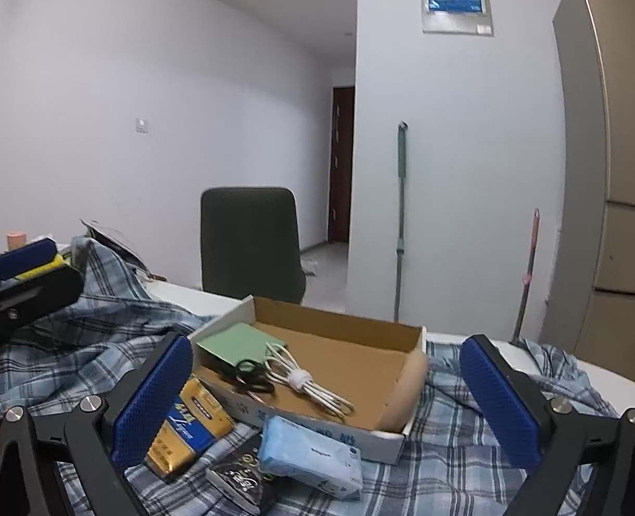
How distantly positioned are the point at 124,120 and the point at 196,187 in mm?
793

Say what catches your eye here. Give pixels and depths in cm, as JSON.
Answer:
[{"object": "cardboard box", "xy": [380, 440], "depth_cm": 21.3}, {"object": "blue tissue pack", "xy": [309, 456], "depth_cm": 18.4}, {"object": "plaid cloth", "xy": [455, 479], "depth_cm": 19.4}]

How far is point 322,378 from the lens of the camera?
337 millimetres

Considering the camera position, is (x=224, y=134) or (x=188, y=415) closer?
(x=188, y=415)

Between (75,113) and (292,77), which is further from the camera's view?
(292,77)

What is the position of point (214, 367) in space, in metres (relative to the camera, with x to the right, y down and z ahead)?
(-0.116, 0.124, 0.335)

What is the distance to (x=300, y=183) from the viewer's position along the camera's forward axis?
3.640 metres

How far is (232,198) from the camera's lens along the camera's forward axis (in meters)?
1.077

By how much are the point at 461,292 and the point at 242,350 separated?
1.210m

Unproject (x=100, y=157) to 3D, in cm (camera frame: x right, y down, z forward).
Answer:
(-122.4, -54.7, 143.3)

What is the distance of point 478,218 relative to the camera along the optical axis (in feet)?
4.012

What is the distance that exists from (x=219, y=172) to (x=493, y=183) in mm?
1992

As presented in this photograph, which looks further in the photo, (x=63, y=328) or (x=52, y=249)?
(x=63, y=328)

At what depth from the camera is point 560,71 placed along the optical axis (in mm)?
892

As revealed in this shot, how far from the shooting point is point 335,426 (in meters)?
0.224

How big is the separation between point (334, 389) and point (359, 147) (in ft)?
4.111

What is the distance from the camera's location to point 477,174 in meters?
1.186

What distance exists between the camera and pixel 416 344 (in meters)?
0.377
